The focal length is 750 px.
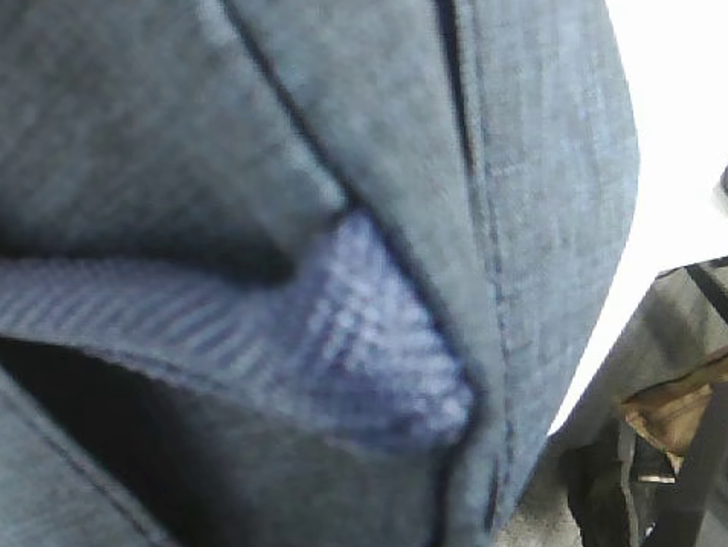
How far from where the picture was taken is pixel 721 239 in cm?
86.2

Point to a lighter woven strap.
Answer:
(222, 329)

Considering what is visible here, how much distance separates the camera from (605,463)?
4.232 ft

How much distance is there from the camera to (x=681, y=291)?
1.622 m

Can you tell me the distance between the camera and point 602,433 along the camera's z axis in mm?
1322
